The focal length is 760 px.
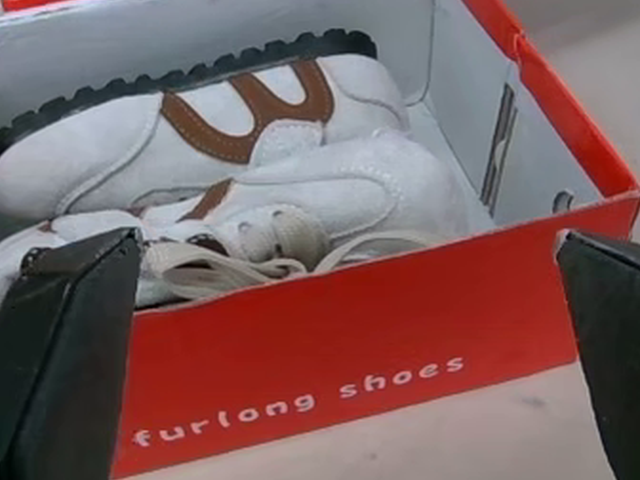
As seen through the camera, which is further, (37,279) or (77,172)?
(77,172)

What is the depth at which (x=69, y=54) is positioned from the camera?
0.276 m

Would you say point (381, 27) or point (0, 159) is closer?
point (0, 159)

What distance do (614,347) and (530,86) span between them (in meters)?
0.162

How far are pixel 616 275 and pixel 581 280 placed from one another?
1.1 cm

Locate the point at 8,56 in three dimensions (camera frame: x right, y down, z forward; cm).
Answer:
(-11.6, -6.8, 27.1)

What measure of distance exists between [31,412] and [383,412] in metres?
0.195

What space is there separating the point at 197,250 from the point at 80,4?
125 millimetres

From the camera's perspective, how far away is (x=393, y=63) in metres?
0.313

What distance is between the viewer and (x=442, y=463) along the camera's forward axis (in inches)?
9.27

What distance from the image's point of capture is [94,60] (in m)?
0.279

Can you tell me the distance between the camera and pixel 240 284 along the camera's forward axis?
0.201m

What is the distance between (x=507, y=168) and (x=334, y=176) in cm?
7.2

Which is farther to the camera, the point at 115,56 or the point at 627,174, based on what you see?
the point at 115,56

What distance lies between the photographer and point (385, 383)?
0.232m

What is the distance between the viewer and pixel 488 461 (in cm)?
23.5

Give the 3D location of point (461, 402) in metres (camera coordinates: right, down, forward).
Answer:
(0.046, 0.053, 0.249)

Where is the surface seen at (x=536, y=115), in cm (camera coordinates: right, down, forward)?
(6.8, -3.9, 23.7)

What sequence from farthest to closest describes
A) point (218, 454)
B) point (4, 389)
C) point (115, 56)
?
point (115, 56), point (218, 454), point (4, 389)

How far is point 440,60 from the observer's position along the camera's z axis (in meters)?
0.304

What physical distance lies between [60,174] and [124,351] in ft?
0.572

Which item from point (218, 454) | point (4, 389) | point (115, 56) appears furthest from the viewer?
point (115, 56)

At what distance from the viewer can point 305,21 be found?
29.2 centimetres
